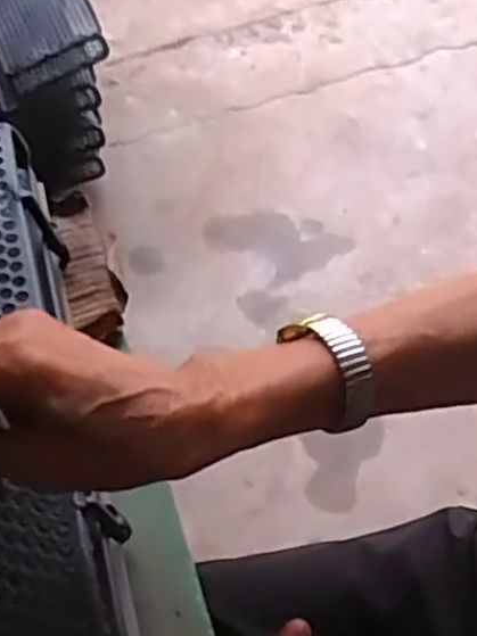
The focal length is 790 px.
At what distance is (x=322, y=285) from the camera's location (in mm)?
1343

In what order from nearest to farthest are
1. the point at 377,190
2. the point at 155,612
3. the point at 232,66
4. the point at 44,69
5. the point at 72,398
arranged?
1. the point at 72,398
2. the point at 155,612
3. the point at 44,69
4. the point at 377,190
5. the point at 232,66

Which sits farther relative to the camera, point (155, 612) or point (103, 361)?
point (155, 612)

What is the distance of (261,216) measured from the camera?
1.424 metres

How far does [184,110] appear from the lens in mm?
1645

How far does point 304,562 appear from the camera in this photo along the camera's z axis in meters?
0.539

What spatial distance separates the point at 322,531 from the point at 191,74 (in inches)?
38.96

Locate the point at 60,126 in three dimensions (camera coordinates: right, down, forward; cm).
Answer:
(-31.6, -33.4, 151.4)

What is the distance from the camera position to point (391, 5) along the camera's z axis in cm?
172.9

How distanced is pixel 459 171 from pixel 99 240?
3.191 feet

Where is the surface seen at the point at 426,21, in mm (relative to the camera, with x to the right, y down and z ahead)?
(381, -587, 1680)

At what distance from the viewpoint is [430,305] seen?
0.380m

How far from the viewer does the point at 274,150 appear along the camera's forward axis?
58.60 inches

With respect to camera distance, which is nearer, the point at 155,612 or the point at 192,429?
the point at 192,429

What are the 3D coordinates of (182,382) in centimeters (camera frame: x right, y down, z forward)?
(-2.4, 2.8, 33.8)

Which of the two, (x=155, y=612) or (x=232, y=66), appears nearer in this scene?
(x=155, y=612)

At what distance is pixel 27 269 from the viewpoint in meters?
0.496

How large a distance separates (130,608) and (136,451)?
0.163 metres

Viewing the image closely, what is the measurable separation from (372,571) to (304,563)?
0.052 m

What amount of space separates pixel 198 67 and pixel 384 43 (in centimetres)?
37.0

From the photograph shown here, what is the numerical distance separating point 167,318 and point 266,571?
2.726 feet

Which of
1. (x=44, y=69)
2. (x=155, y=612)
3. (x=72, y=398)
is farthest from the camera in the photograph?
(x=44, y=69)

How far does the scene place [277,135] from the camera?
1505 millimetres
